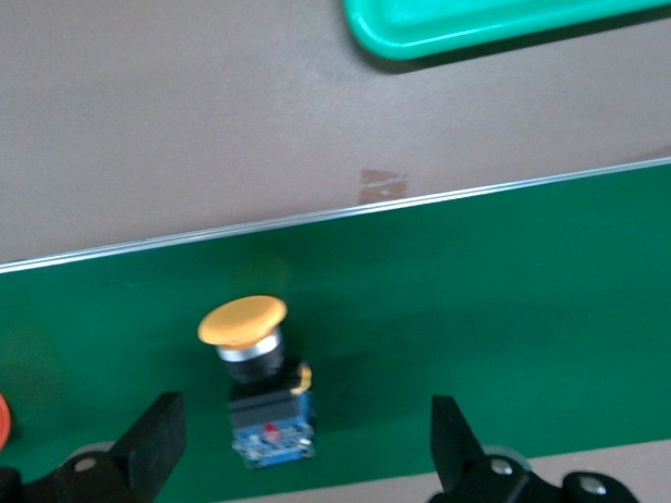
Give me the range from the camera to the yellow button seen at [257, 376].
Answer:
18.4 centimeters
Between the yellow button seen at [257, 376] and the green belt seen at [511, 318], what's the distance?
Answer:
12.6 centimeters
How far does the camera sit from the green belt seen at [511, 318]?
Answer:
20.9 centimeters
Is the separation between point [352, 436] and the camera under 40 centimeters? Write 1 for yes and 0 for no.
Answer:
1
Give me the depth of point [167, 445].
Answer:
13.5 centimeters
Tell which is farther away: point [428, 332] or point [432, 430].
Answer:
Point [428, 332]
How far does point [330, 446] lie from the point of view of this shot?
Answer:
22.5 centimeters
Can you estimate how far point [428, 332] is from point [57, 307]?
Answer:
18.5 centimeters
